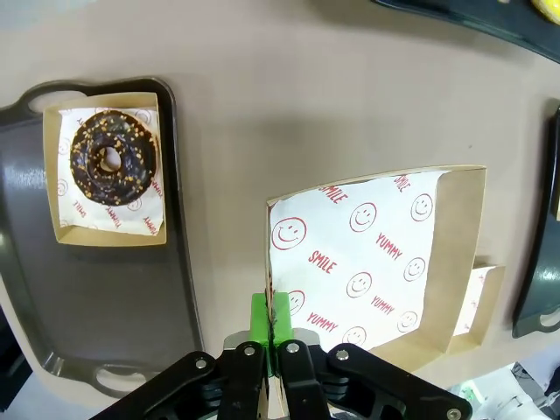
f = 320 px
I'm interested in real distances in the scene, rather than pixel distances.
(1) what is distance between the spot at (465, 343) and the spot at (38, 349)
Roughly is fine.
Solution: My estimate is 65 cm.
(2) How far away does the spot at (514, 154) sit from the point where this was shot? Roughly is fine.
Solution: 33 cm or so.
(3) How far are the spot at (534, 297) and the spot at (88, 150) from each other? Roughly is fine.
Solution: Somewhere around 67 cm.
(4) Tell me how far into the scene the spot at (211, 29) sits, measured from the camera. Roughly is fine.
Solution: Looks like 27 cm.
